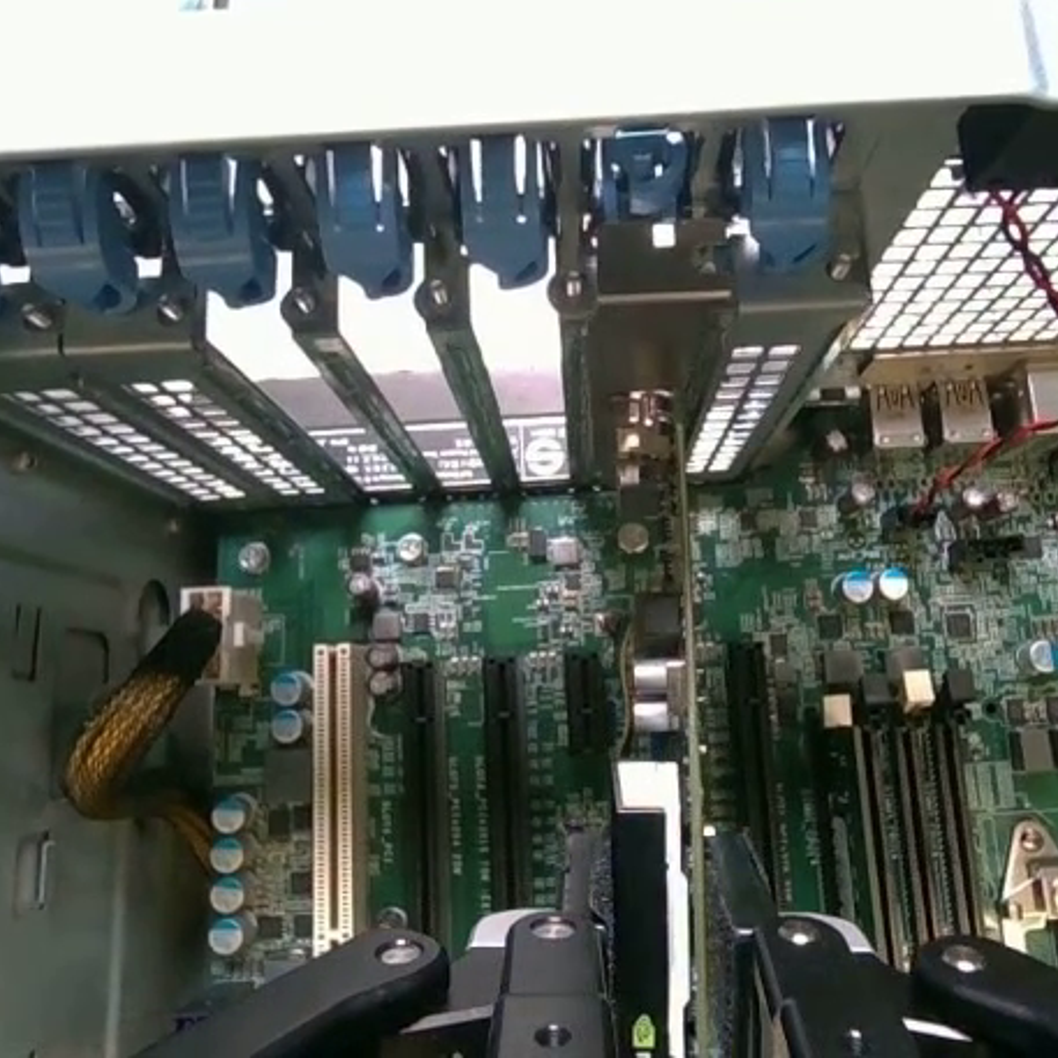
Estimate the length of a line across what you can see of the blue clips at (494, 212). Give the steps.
Actual size ≈ 1.2 cm
Edges: (461, 215), (544, 209)
Size in pixels = √((544 - 461)² + (215 - 209)²) = 83 px
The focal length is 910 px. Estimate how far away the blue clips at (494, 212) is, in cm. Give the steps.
Distance from the camera = focal length × actual size / size in pixels = 910 × 1.2 / 83 = 13.2 cm
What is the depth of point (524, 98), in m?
0.10
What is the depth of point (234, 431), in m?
0.18
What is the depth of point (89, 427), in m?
0.17
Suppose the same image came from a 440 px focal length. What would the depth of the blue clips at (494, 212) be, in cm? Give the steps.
Distance from the camera = focal length × actual size / size in pixels = 440 × 1.2 / 83 = 6.4 cm
